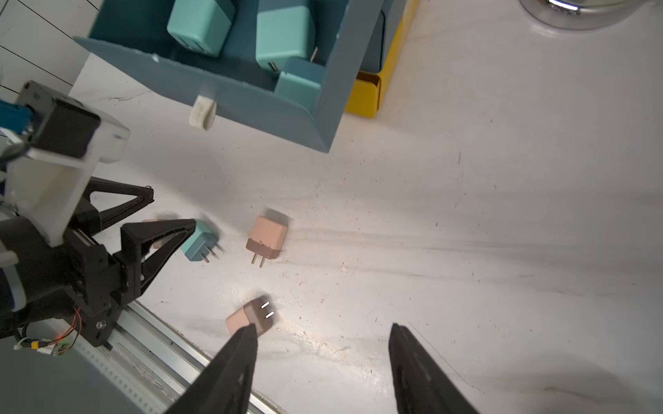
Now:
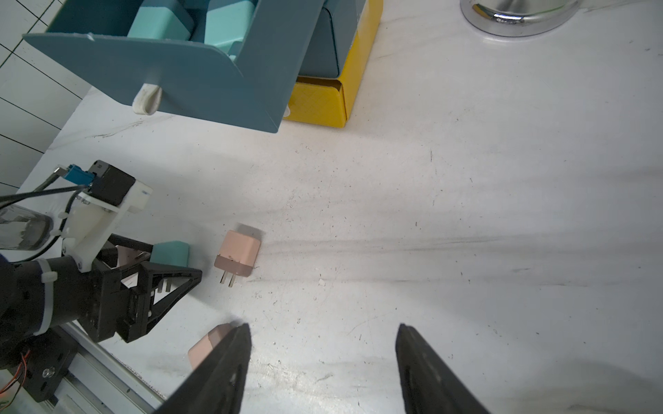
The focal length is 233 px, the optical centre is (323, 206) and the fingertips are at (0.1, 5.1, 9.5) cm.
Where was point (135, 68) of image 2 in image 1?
[194, 86]
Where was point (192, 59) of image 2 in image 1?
[264, 100]
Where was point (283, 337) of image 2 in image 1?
[308, 313]
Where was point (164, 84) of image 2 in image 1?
[219, 99]
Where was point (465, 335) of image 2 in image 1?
[468, 326]
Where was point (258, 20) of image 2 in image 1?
[332, 68]
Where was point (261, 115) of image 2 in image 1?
[317, 142]
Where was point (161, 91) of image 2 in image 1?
[216, 105]
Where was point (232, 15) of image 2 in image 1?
[287, 24]
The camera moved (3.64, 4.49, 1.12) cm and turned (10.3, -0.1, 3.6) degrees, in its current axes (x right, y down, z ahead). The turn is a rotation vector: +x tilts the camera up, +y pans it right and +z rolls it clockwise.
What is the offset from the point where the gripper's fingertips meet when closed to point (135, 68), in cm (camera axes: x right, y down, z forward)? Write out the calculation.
Match in image 1: (194, 86)
Lens distortion: small
With the camera's turn undone = (194, 86) rotated by (-10.3, 0.1, -3.6) degrees = (198, 143)
Shift in y = 143 - 68 = 75 px
Pixels from centre = 143 - 206 = -63 px
Depth = (focal length * move down - pixels from centre * move ahead) / shift = (233 * 4.49 - (-63) * 1.12) / 75 = (1046.17 - (-70.56)) / 75 = 1116.73 / 75 = 14.9 cm
Right of the camera ≈ -12.1 cm
Down from the camera ≈ -8.3 cm
From the fingertips = (right, down, depth) - fingertips = (-12.1, -8.3, 14.9) - (0.1, 5.1, 9.5) = (-12.2, -13.4, 5.4) cm
Is that point where the fingertips would close? no
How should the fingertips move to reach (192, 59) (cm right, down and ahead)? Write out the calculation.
Match in image 1: (264, 100)
Lens distortion: small
With the camera's turn undone = (264, 100) rotated by (-10.3, 0.1, -3.6) degrees = (263, 151)
Shift in y = 151 - 59 = 92 px
Pixels from centre = 151 - 206 = -55 px
Depth = (focal length * move down - pixels from centre * move ahead) / shift = (233 * 4.49 - (-55) * 1.12) / 92 = (1046.17 - (-61.6)) / 92 = 1107.77 / 92 = 12.0 cm
Right of the camera ≈ -6.7 cm
Down from the camera ≈ -7.1 cm
From the fingertips = (right, down, depth) - fingertips = (-6.7, -7.1, 12.0) - (0.1, 5.1, 9.5) = (-6.8, -12.2, 2.5) cm
Is that point where the fingertips would close? no
